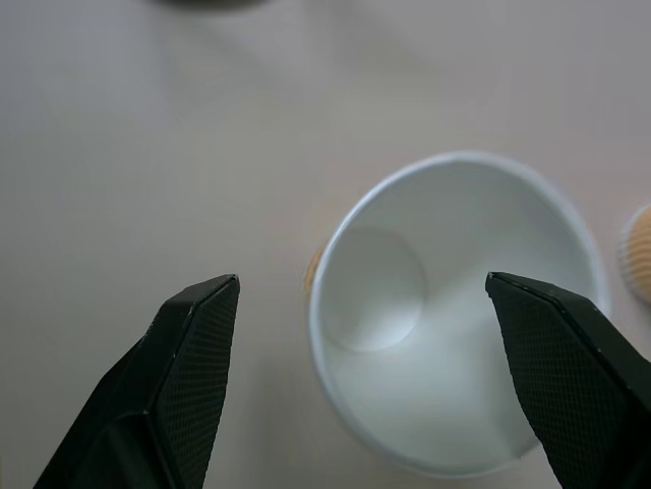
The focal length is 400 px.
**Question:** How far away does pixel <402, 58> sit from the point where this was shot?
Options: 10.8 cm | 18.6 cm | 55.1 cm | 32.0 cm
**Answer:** 18.6 cm

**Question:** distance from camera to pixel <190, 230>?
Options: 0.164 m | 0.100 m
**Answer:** 0.164 m

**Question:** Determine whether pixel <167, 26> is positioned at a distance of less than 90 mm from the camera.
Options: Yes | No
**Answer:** No

